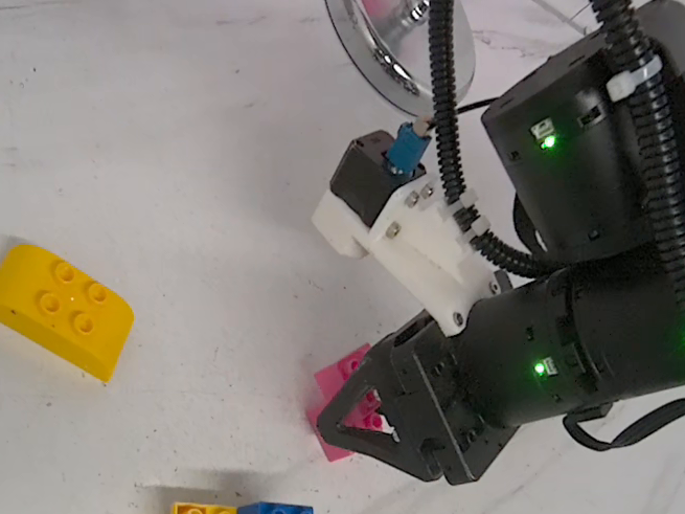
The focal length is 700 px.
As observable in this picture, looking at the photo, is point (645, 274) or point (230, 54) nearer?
point (645, 274)

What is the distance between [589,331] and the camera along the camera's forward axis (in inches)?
11.01

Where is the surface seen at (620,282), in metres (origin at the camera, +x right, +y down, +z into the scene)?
(0.103, 0.011, 0.274)

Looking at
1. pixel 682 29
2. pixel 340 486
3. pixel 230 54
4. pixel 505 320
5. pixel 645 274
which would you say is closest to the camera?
pixel 682 29

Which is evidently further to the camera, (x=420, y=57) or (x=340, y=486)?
(x=420, y=57)

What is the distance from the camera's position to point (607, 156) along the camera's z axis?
24.6 centimetres

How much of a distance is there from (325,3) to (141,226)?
0.253 meters

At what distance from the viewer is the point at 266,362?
38.7 centimetres

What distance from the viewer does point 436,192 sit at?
0.328 m

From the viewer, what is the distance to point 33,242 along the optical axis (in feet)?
1.056

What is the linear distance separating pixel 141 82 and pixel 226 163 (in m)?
0.062

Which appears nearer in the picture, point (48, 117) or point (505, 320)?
point (505, 320)

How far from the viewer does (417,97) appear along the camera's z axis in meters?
0.560

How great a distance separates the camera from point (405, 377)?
12.18 inches

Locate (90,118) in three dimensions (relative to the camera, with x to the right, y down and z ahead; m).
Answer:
(-0.130, -0.064, 0.370)

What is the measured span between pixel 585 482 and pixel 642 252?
1.137 ft

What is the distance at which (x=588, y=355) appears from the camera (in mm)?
281

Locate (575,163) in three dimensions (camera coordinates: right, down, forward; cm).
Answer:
(7.6, -2.6, 24.9)

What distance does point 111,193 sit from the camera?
36.1 cm

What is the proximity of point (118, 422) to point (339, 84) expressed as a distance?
0.965ft

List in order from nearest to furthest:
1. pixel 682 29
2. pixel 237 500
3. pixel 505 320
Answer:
pixel 682 29
pixel 505 320
pixel 237 500

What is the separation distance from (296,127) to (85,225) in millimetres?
175
